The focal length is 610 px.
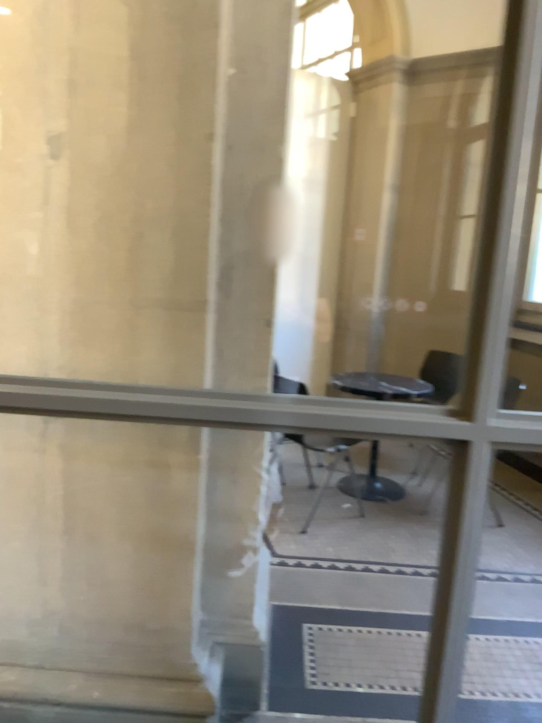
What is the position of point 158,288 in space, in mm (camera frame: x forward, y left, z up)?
(1664, 312, 195)

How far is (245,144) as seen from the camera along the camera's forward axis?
1775mm

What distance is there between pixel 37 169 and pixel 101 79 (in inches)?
11.4

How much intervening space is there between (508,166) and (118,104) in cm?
99

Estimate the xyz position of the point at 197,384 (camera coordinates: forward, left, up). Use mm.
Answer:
(1704, 209, -69)

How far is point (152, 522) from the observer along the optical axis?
178 cm

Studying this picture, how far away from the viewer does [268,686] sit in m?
2.11

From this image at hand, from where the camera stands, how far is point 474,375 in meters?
1.29

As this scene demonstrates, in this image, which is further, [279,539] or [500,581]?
[279,539]

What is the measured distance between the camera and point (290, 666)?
2.23 meters

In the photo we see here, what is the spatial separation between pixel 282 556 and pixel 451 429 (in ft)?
6.50

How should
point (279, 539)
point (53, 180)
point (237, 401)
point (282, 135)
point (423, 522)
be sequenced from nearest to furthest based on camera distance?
point (237, 401), point (53, 180), point (282, 135), point (279, 539), point (423, 522)

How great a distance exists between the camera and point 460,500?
1292 millimetres

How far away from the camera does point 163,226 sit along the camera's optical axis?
5.38ft

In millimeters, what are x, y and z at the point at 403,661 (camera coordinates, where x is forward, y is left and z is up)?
(2279, -493, -1129)

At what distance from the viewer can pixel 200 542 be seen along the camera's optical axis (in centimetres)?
196

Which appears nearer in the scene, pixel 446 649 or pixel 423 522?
pixel 446 649

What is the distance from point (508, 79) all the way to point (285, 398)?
2.54 ft

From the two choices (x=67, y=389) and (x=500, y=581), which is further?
(x=500, y=581)

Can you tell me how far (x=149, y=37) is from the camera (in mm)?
1550

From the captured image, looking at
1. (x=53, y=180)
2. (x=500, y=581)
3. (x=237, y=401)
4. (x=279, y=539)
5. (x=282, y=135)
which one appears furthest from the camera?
(x=279, y=539)

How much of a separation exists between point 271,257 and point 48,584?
1191 mm

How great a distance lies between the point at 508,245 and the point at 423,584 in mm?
2093
